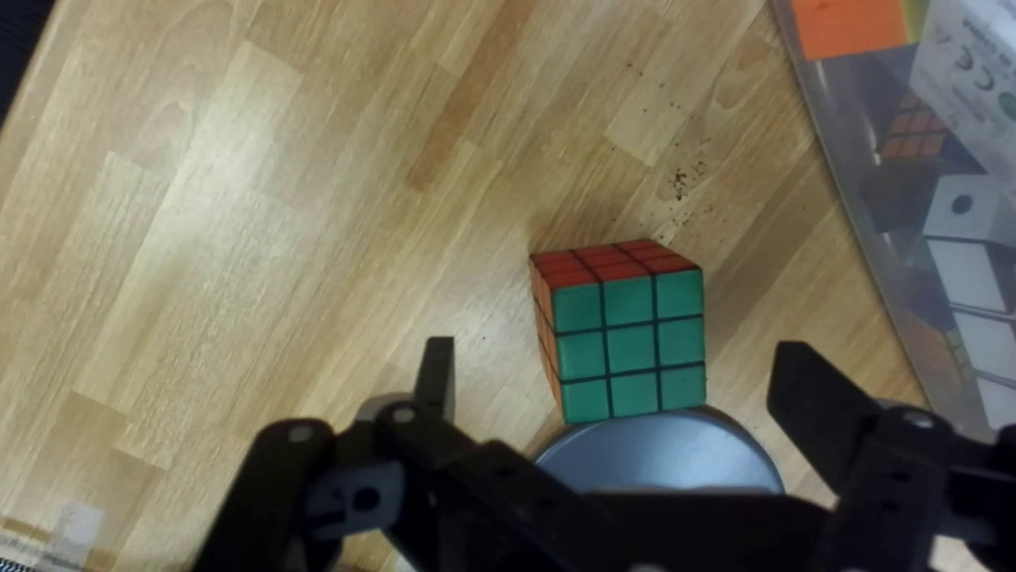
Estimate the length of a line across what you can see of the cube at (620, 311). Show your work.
Actual size ≈ 7.0 cm
Opposite edges: (611, 244), (634, 415)
Apparent size = √((634 - 611)² + (415 - 244)²) = 173 px
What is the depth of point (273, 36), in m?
0.22
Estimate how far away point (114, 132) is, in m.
0.23
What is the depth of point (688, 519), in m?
0.09
